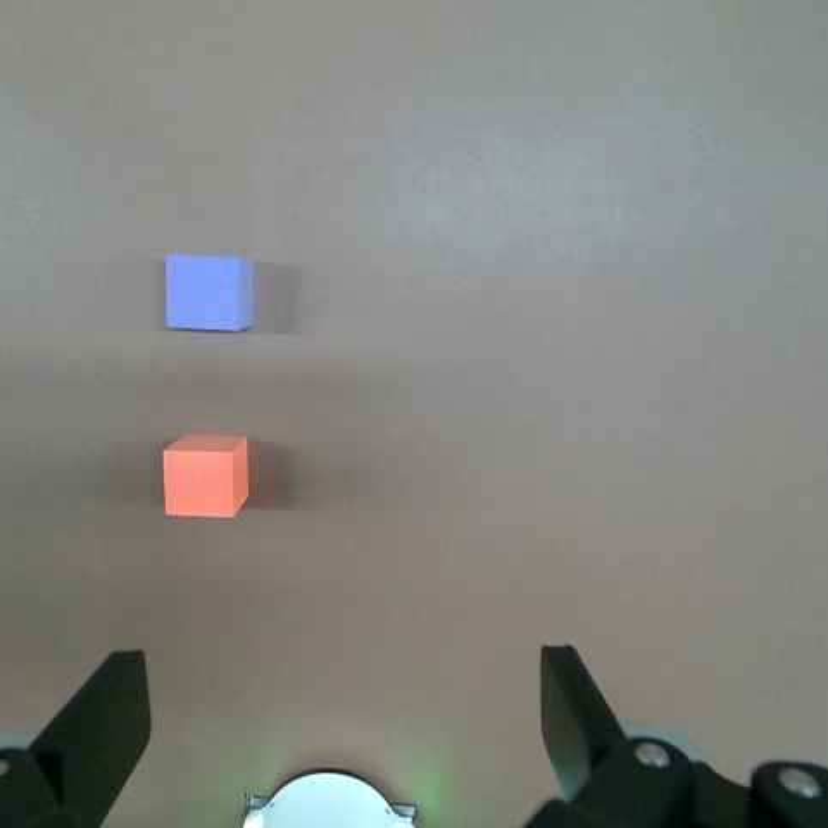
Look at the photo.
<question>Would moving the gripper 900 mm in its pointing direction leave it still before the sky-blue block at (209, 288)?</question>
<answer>no</answer>
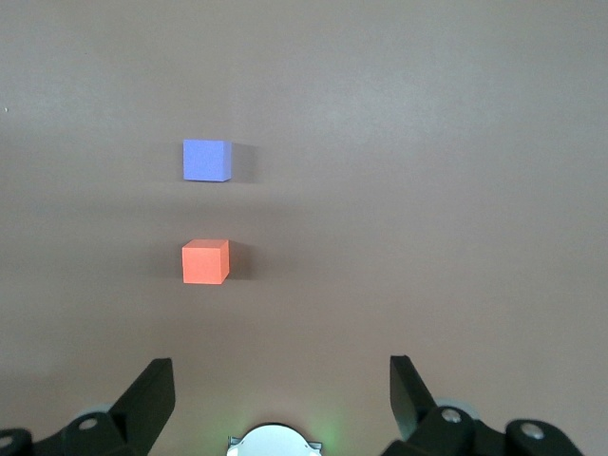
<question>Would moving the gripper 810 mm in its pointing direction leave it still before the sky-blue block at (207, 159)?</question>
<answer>no</answer>
